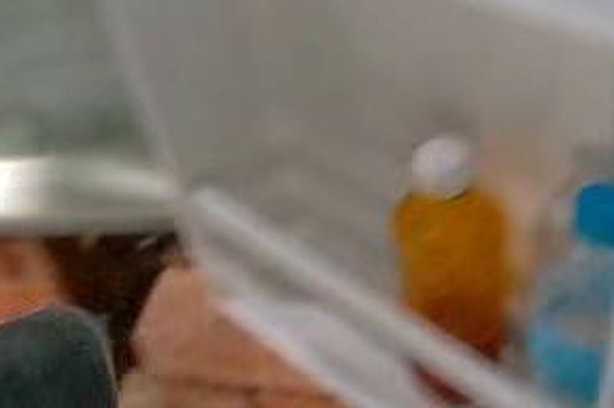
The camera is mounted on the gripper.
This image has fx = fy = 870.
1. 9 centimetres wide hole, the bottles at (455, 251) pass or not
yes
